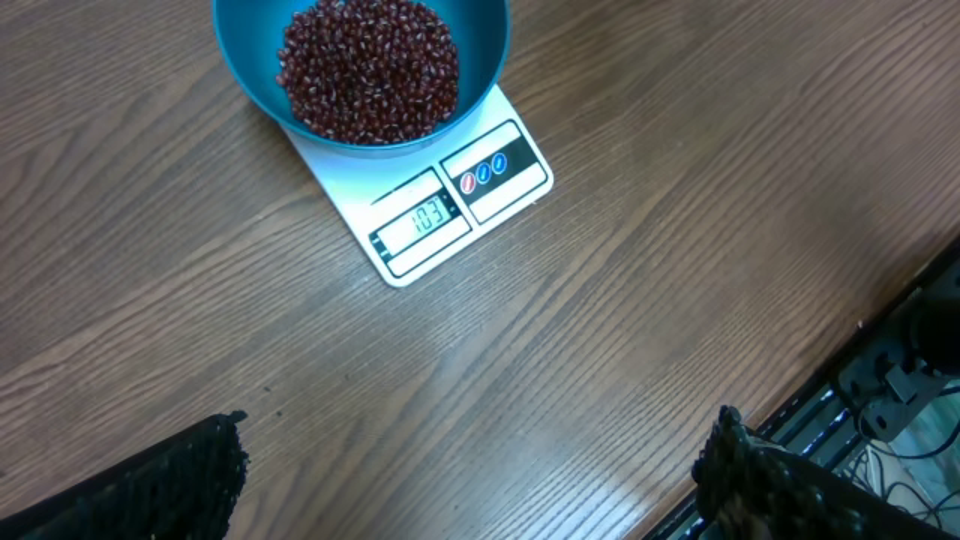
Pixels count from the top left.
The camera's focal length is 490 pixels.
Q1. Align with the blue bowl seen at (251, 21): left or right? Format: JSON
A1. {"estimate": "left"}

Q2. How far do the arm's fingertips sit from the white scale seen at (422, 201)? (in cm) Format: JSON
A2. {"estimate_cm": 27.8}

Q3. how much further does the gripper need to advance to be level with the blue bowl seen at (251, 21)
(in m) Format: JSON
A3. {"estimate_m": 0.263}

